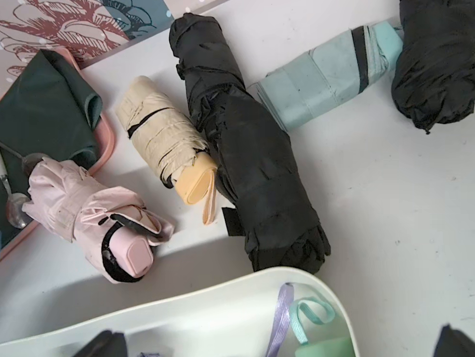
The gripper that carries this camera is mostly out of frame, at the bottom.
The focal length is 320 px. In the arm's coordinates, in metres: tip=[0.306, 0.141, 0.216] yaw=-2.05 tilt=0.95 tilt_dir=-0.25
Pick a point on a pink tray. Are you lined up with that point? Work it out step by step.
Pink tray: pixel (108, 143)
Where the gripper would land if lowered straight down: (346, 336)
Gap right in the image ≈ -0.300 m
Gap up in the image ≈ 0.209 m
Image right, in the arm's axes = (cos(yaw), sin(yaw)) = (cos(-2.05), sin(-2.05)) = (-0.461, -0.887)
Image up, in the arm's axes = (-sin(yaw), cos(yaw)) = (0.887, -0.461)
Move = gap right × image right + gap up × image up = -0.300 × (-0.461, -0.887) + 0.209 × (0.887, -0.461) = (0.324, 0.170) m
New position = tip + move = (0.306, 0.141) + (0.324, 0.170) = (0.630, 0.311) m
Distance to move = √(0.324² + 0.170²) = 0.366 m
Lined up (within 0.02 m)? 0.366 ≥ 0.02, so no
